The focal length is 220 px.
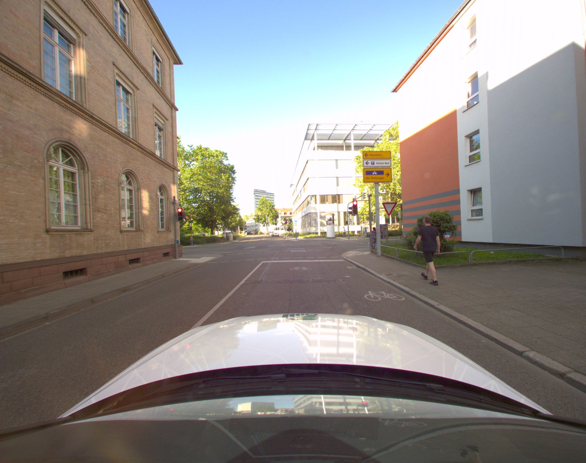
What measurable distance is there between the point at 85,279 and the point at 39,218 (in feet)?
7.56

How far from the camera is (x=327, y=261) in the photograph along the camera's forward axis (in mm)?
11017

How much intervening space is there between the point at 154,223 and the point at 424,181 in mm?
16741

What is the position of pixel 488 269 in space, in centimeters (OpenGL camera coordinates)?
(596, -120, -683)

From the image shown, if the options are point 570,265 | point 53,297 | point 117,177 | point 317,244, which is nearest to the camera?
point 53,297

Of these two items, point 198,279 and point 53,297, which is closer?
point 53,297

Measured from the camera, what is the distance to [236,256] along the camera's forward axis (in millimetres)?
14735

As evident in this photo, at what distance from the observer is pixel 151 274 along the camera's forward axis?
8823 millimetres

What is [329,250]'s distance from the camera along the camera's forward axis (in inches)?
651

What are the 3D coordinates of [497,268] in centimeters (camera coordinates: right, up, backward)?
(633, -118, -694)

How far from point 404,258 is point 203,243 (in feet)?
104

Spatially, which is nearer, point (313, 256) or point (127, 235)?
point (127, 235)

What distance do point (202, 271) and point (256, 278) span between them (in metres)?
3.65

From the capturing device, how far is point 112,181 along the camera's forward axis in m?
9.00

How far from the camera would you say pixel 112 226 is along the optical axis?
8.90 meters

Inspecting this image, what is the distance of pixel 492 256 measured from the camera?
786cm

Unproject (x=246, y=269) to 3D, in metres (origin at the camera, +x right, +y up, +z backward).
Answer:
(-2.15, -1.64, -9.31)

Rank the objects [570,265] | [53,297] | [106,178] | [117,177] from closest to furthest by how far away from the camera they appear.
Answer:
1. [53,297]
2. [570,265]
3. [106,178]
4. [117,177]

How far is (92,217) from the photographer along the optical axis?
7.96 m

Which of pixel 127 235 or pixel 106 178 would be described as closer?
pixel 106 178

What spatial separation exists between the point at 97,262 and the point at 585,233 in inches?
662

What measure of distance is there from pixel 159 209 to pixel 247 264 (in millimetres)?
6923

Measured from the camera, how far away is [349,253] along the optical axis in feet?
45.3
